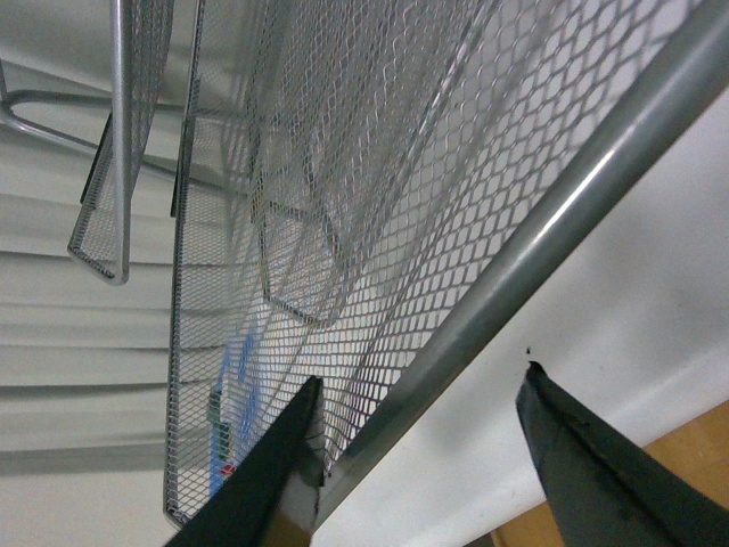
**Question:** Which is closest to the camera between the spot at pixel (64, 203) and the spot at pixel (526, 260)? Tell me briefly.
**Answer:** The spot at pixel (526, 260), by the look of it.

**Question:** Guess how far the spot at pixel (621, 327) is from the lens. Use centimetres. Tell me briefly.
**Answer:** Looks like 14.4 cm.

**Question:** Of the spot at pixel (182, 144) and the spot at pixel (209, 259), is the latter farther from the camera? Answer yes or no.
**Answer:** No.

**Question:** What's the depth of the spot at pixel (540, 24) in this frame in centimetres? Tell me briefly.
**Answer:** Maybe 11.2 cm.

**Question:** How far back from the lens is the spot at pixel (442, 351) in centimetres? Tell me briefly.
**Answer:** That's 8.1 cm.

